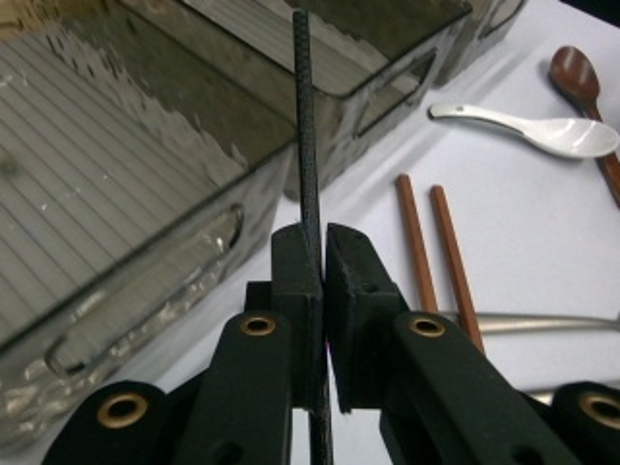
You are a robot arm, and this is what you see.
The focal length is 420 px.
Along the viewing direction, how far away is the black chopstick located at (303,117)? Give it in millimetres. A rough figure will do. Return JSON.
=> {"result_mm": 128}
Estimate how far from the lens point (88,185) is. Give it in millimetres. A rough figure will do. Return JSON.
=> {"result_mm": 221}
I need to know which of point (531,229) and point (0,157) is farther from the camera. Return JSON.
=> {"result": "point (531,229)"}
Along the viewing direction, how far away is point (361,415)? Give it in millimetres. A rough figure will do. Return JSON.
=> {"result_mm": 189}
